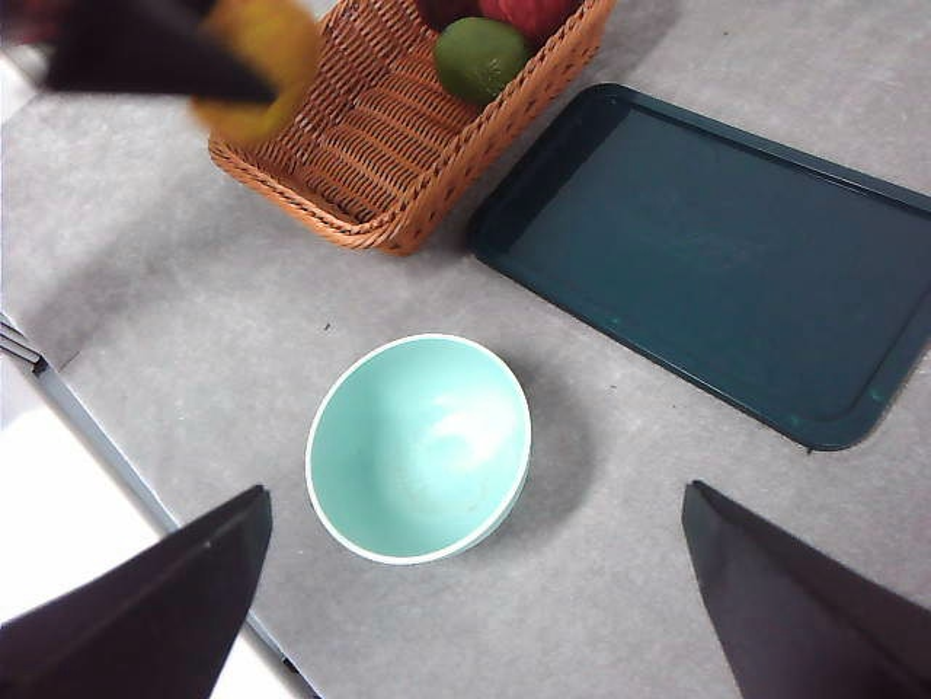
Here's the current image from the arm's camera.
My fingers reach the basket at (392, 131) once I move 6.5 centimeters left, 4.4 centimeters up and 42.6 centimeters forward.
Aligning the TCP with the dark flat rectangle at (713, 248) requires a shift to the right.
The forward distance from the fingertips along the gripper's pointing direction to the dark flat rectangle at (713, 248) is 28.5 centimeters.
